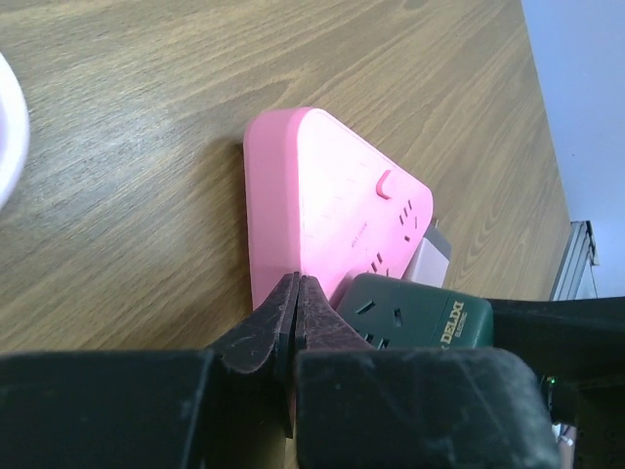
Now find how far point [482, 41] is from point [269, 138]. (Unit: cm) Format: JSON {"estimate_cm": 33.9}
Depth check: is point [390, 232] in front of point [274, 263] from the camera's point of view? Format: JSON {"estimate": false}
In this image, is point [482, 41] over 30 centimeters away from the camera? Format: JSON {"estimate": true}
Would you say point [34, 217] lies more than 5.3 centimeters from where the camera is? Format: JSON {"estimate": true}
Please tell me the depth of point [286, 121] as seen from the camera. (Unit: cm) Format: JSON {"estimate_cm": 14.8}
